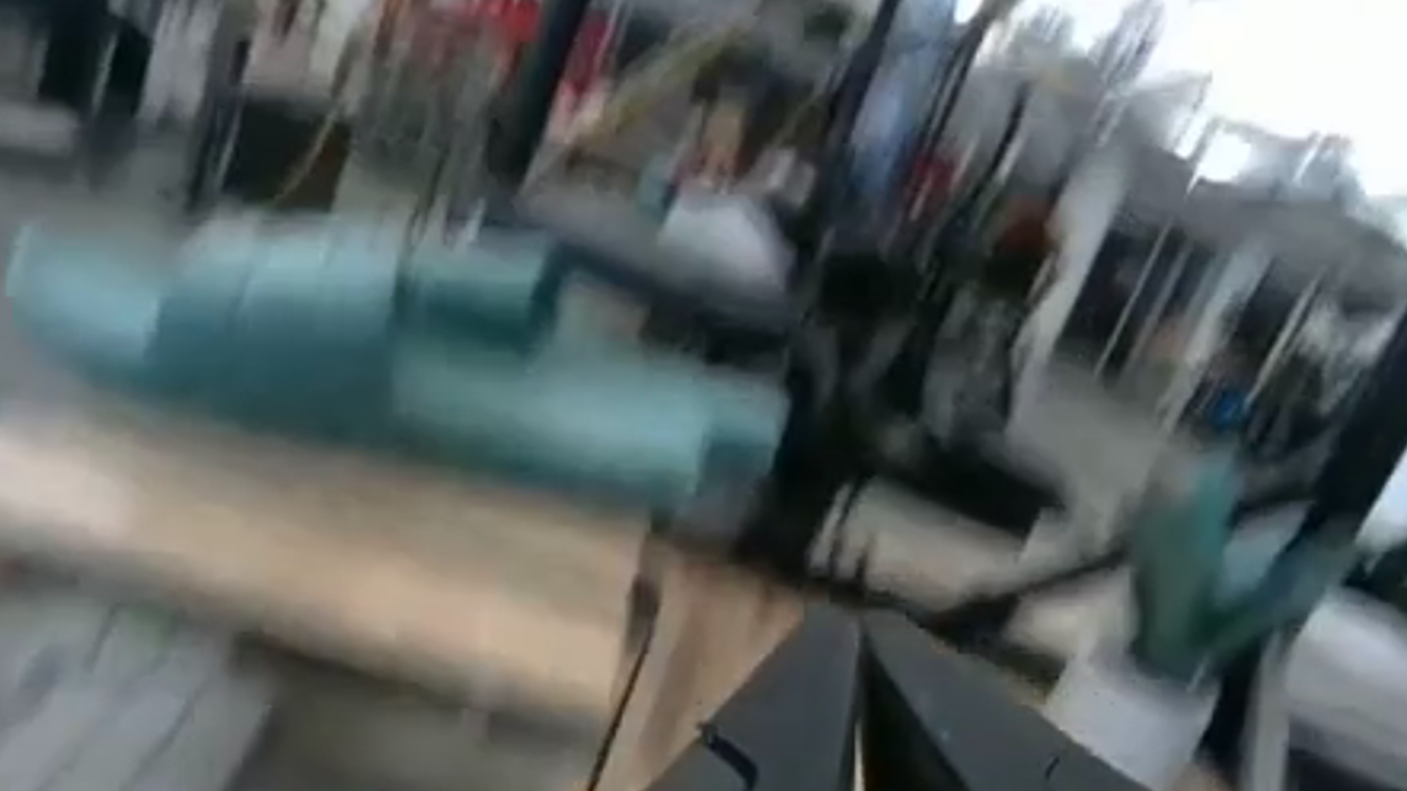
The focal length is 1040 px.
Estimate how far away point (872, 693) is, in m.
0.090
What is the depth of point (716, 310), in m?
0.598
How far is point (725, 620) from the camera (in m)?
0.569
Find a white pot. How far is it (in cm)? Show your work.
Pixel: (1131, 716)
Edge pixels: (1059, 676), (1196, 744)
Size in the image = √((1196 − 1059)² + (744 − 676)²) = 153 px
Real size ≈ 9.6 cm
Depth = focal length × real size / size in the image = 1040 × 9.6 / 153 = 65.3 cm
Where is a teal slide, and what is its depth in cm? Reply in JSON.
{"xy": [295, 333], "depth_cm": 34.6}
